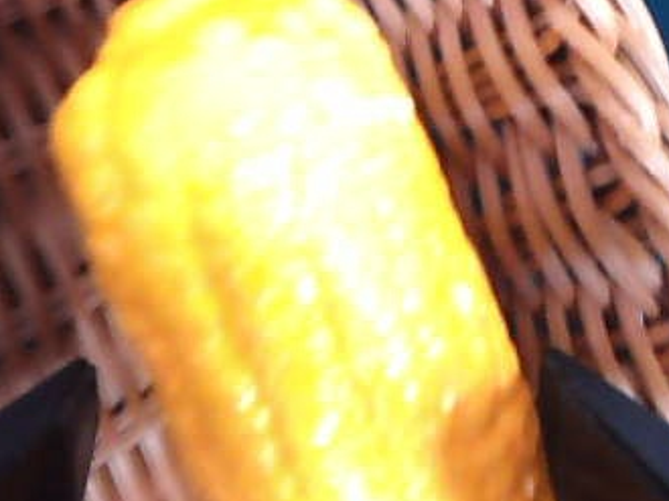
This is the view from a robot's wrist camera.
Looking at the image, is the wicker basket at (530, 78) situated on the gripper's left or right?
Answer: Going by the photo, right.
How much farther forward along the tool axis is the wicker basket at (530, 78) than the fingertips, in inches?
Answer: About 0.5 in along the axis.
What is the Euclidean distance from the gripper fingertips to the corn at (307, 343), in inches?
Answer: About 0.9 in.
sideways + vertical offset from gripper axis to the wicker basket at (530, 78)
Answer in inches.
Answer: Shift 1.0 in right and 1.5 in up.
